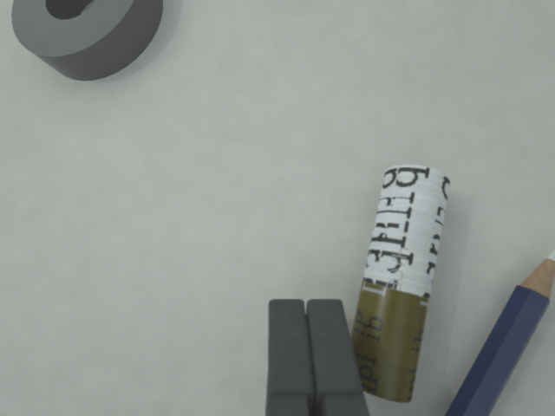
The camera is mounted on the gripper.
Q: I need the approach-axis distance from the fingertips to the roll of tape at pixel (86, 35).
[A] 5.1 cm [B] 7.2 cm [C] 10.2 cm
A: C
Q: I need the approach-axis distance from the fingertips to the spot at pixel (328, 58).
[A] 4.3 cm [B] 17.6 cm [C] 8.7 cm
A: C
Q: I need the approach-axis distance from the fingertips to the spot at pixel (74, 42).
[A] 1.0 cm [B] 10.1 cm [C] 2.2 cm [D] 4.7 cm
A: B
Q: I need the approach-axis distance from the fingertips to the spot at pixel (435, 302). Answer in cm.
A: 1.1 cm
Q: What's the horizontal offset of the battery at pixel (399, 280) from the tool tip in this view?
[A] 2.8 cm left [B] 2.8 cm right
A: B
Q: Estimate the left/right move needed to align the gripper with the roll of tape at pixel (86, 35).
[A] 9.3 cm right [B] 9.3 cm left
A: B
